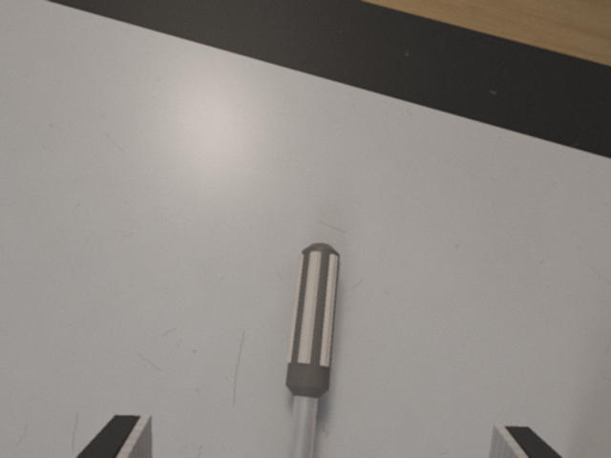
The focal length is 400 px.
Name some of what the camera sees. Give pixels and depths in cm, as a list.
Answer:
- screwdriver (311, 341): 13.2 cm

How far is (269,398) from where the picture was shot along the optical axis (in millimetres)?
137

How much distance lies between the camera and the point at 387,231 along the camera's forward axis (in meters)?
0.169

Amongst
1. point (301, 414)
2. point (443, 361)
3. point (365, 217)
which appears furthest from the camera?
point (365, 217)

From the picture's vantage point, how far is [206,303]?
14.8 centimetres

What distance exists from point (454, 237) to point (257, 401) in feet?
0.344

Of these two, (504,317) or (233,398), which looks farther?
(504,317)

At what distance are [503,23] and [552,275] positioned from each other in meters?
1.828

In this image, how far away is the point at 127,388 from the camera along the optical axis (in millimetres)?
133

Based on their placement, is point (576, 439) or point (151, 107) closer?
point (576, 439)

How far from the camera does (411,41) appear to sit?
218mm

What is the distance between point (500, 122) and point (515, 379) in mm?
125

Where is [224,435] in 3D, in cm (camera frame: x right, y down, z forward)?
(-2.7, 6.9, 13.1)

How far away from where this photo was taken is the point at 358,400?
141 millimetres

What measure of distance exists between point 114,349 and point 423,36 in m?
0.217

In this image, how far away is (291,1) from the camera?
21.9cm

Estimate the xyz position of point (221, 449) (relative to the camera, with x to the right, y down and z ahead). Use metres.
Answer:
(-0.028, 0.072, 0.130)

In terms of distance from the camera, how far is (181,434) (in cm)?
13.0
